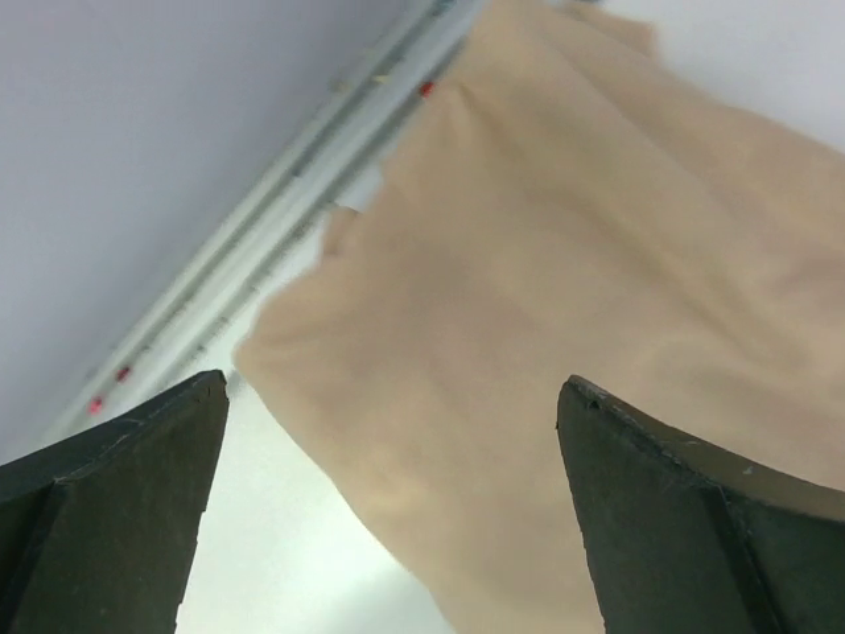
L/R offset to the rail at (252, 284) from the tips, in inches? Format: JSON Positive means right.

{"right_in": -2.8}

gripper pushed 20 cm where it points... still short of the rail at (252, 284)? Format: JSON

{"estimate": false}

